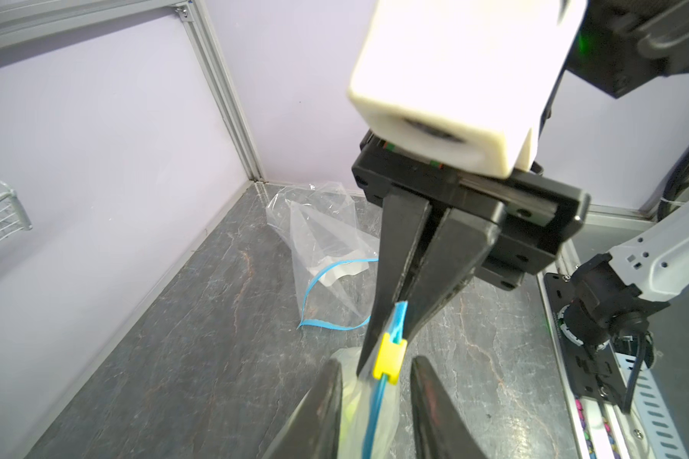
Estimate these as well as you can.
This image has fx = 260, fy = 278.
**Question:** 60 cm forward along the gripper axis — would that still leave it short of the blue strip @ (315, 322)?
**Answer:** nope

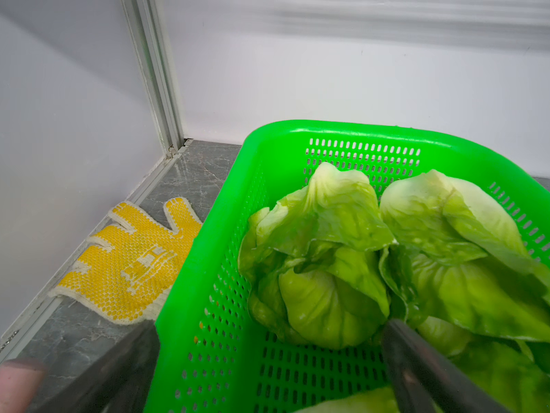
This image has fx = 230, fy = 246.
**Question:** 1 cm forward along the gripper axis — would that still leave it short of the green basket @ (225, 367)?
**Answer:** yep

